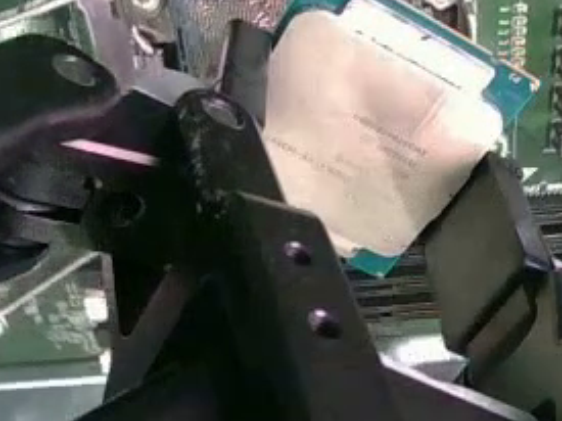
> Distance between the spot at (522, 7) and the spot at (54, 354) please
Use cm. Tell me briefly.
The estimated distance from the spot at (54, 354) to the spot at (522, 7) is 17 centimeters.
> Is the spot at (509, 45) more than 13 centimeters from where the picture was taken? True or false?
True.
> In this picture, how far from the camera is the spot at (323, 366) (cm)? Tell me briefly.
Looking through the camera, the spot at (323, 366) is about 8 centimeters away.
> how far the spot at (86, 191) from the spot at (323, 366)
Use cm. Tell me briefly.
Between the spot at (86, 191) and the spot at (323, 366), the distance is 5 centimeters.
